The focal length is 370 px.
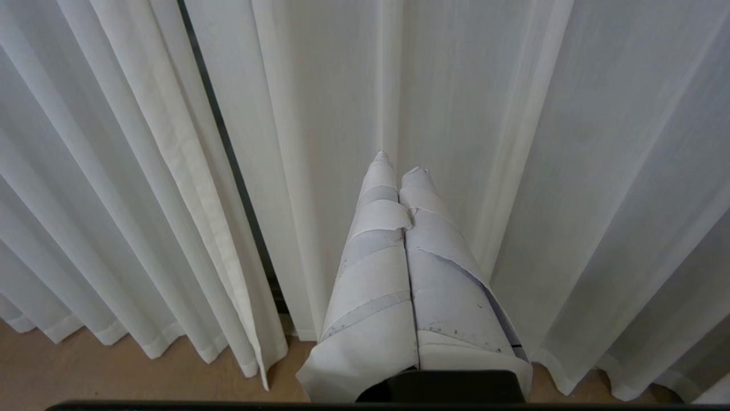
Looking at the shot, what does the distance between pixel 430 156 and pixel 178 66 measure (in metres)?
0.462

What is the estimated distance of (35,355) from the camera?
4.042ft

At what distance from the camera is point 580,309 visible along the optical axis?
3.029 feet

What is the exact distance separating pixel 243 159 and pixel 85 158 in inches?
11.50

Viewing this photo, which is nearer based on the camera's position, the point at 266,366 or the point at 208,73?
the point at 208,73

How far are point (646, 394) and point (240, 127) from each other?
132.4cm

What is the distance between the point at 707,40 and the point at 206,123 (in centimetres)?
78.6

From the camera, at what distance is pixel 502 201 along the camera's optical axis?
70.5 centimetres

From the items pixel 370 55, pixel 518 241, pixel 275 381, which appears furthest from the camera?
pixel 275 381

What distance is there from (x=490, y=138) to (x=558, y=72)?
0.144 m

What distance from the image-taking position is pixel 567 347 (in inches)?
40.27

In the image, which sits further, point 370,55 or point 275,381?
point 275,381

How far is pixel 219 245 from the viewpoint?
2.591 ft

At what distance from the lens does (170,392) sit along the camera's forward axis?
1.121 meters

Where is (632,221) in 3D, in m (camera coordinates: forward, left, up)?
(0.716, -0.530, -0.018)

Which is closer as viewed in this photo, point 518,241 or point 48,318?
point 518,241

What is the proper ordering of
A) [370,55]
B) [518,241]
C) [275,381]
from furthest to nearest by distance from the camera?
[275,381] → [518,241] → [370,55]

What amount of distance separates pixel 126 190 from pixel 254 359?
0.615 metres

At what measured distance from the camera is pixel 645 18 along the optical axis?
19.69 inches

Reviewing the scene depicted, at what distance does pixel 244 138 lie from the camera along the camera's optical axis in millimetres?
712

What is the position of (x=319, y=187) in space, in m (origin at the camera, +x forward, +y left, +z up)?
(0.746, 0.092, 0.049)

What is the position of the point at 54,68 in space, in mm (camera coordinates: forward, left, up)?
(602, 517, 240)

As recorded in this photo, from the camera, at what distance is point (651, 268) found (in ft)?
2.419
